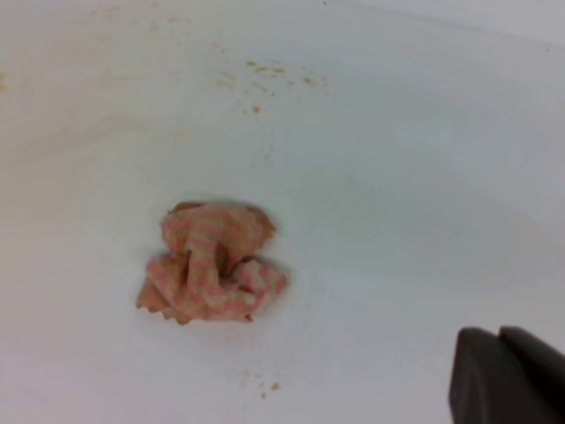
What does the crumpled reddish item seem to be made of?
Fabric

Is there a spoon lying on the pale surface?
No, there is no spoon in view.

Where along the depth axis is the rag at <212, 263>, counting from the camera, in centimetres? Round it. Say it as you would aloud.
Thirty-five centimetres

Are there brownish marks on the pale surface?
Yes, several small ones.

